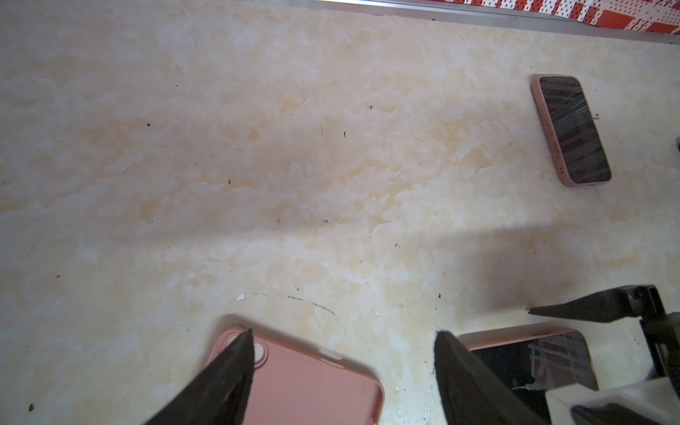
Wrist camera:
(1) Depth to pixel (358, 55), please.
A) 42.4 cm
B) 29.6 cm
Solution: B) 29.6 cm
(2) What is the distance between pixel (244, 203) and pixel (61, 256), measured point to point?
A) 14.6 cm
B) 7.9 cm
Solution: A) 14.6 cm
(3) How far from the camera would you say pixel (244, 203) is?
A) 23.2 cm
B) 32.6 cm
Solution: A) 23.2 cm
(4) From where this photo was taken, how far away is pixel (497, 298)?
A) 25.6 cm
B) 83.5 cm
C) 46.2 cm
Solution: A) 25.6 cm
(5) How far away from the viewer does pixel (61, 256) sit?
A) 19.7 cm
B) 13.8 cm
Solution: A) 19.7 cm
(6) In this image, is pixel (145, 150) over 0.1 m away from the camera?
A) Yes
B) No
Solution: A) Yes
